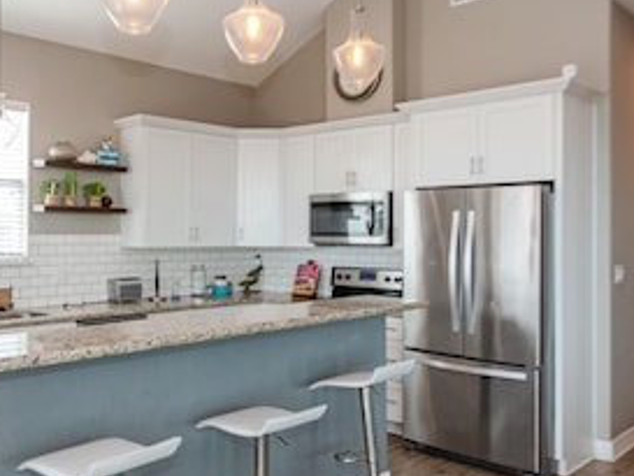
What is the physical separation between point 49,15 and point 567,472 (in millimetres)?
4596

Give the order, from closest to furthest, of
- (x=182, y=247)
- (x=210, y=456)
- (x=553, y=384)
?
1. (x=210, y=456)
2. (x=553, y=384)
3. (x=182, y=247)

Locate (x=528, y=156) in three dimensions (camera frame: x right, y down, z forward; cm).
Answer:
(124, -50, 445)

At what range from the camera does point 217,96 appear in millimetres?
6484

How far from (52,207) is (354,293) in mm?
2475

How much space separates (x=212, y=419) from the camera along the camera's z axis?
2.72m

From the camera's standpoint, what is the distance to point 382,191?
17.7 ft

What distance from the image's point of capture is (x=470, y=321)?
456 centimetres

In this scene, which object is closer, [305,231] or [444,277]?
[444,277]

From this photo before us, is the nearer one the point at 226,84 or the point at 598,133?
the point at 598,133

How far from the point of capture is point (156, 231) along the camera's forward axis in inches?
214

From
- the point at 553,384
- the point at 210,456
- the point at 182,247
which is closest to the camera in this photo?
the point at 210,456

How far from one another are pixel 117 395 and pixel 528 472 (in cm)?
282

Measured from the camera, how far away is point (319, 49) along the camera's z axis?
6.38 metres

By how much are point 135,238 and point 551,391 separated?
313cm

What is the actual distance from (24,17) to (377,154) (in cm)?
283

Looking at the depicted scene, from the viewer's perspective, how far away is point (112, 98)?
5.55 m

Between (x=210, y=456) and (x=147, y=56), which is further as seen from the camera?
(x=147, y=56)

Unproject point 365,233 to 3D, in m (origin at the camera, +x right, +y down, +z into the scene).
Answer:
(0.34, -0.04, 5.42)

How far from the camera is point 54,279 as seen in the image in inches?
199

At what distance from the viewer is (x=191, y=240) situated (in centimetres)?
570

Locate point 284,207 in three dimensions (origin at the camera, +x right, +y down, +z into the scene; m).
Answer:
(-0.31, -0.27, 6.01)

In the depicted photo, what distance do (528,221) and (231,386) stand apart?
7.25 feet
